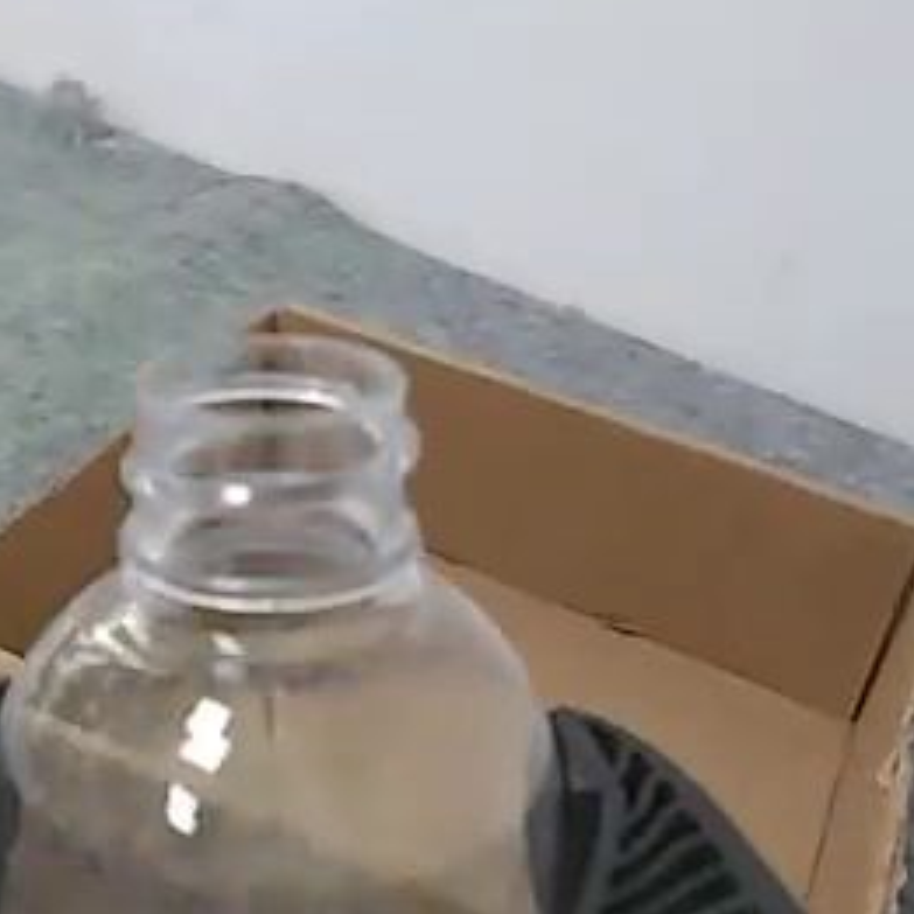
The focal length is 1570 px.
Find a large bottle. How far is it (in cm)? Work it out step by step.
Position in the image: (274, 751)
Opposite edges: (12, 796), (551, 796)
Size in pixels = 551 - 12 = 539 px
True size ~ 4.0 cm
Distance from the camera = focal length * true size / size in pixels = 1570 * 4.0 / 539 = 11.7 cm
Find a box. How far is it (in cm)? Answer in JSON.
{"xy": [688, 593], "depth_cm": 35.9}
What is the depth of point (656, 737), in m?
0.340
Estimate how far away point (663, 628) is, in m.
0.365
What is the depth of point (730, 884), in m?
0.102
